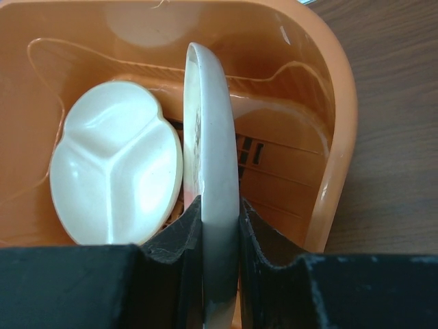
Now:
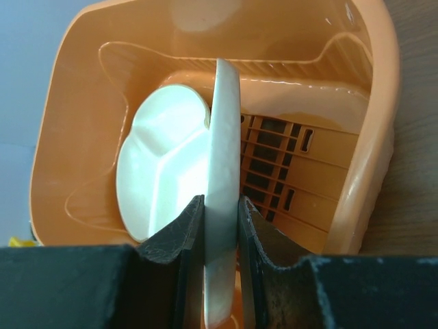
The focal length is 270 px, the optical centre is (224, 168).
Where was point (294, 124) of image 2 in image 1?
[246, 137]
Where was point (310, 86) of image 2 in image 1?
[261, 102]
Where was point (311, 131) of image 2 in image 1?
[261, 145]
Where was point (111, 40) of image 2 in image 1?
[43, 37]
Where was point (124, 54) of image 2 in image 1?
[60, 53]
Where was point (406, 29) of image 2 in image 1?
hidden
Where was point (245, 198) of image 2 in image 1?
on the gripper
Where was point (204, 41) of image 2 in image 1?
[154, 49]
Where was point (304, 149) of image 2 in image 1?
[256, 162]
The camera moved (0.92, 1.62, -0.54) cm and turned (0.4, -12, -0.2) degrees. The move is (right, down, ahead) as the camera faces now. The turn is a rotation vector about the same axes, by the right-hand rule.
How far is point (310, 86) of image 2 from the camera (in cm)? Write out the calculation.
In image 1: (261, 102)
Lens distortion: small
Without the rotation = (261, 102) rotated by (-0.4, 12, 0.2) degrees = (321, 101)
Shift in y = 101 - 86 = 15 px
Pixels from centre = 101 - 168 = -67 px
Depth = (focal length * move down - pixels from centre * move ahead) / shift = (270 * 1.62 - (-67) * (-0.54)) / 15 = (437.4 - 36.18) / 15 = 401.22 / 15 = 26.7 cm
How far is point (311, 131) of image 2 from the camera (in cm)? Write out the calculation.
In image 1: (261, 145)
Lens distortion: small
Without the rotation = (261, 145) rotated by (-0.4, 12, 0.2) degrees = (321, 146)
Shift in y = 146 - 131 = 15 px
Pixels from centre = 146 - 168 = -22 px
Depth = (focal length * move down - pixels from centre * move ahead) / shift = (270 * 1.62 - (-22) * (-0.54)) / 15 = (437.4 - 11.88) / 15 = 425.52 / 15 = 28.4 cm
